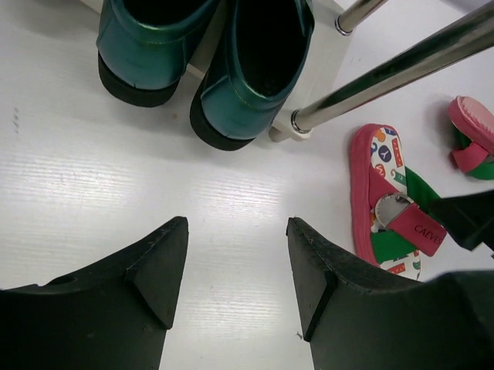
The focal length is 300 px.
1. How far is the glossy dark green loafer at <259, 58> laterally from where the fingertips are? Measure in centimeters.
Right by 1.5 cm
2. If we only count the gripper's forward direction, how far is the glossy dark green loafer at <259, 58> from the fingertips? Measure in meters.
0.165 m
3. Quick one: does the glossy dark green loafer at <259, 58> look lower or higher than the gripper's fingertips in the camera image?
Higher
